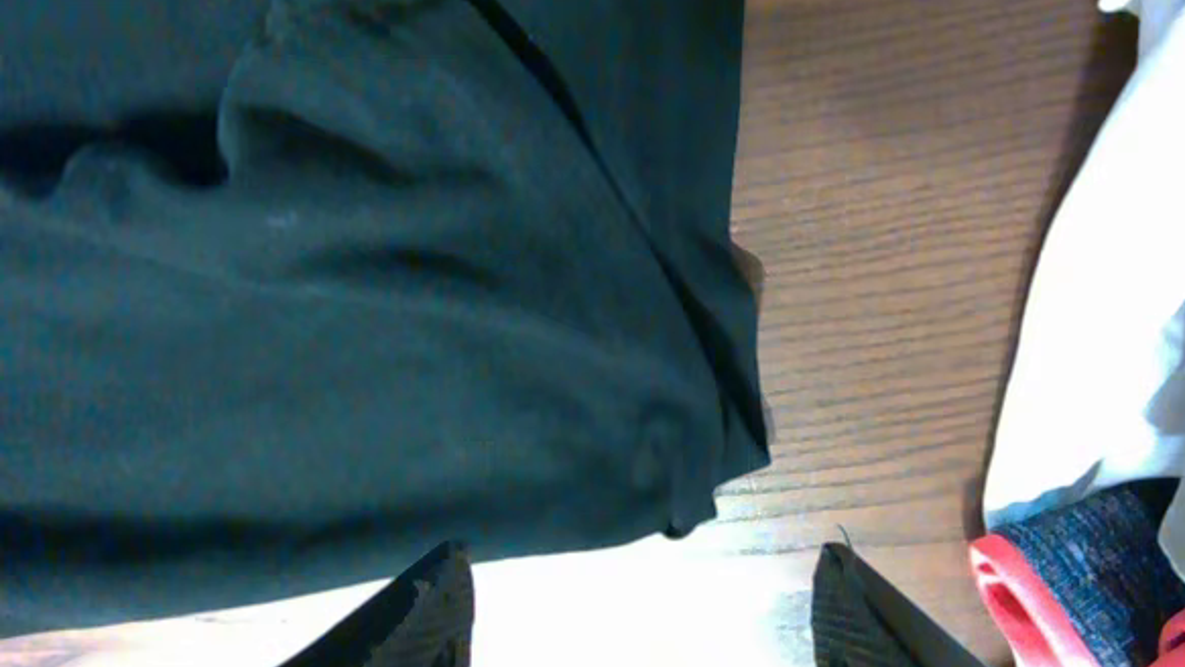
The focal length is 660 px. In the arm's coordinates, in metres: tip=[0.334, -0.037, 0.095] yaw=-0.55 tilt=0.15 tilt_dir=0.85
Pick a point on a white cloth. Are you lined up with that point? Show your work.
White cloth: pixel (1181, 206)
Where the gripper would land: (637, 377)
Gap right in the picture ≈ 0.128 m
Gap up in the picture ≈ 0.051 m
Picture right, in the arm's axes = (cos(yaw), sin(yaw)) = (cos(-0.55), sin(-0.55)) = (0.853, -0.523)
Picture up, in the arm's axes = (-sin(yaw), cos(yaw)) = (0.523, 0.853)
Move = gap right × picture right + gap up × picture up = 0.128 × (0.853, -0.523) + 0.051 × (0.523, 0.853) = (0.136, -0.023) m
New position = tip + move = (0.334, -0.037) + (0.136, -0.023) = (0.470, -0.060) m
Distance to move = √(0.136² + (-0.023)²) = 0.138 m
Lined up (within 0.02 m)? 0.138 ≥ 0.02, so no
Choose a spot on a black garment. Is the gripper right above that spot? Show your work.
Black garment: pixel (377, 328)
Where the gripper would land: (637, 377)
Gap right in the picture ≈ -0.076 m
Gap up in the picture ≈ 0.013 m
Picture right, in the arm's axes = (cos(yaw), sin(yaw)) = (cos(-0.55), sin(-0.55)) = (0.853, -0.523)
Picture up, in the arm's axes = (-sin(yaw), cos(yaw)) = (0.523, 0.853)
Move = gap right × picture right + gap up × picture up = -0.076 × (0.853, -0.523) + 0.013 × (0.523, 0.853) = (-0.058, 0.051) m
New position = tip + move = (0.334, -0.037) + (-0.058, 0.051) = (0.276, 0.014) m
Distance to move = √((-0.058)² + 0.051²) = 0.077 m
Lined up (within 0.02 m)? 0.077 ≥ 0.02, so no
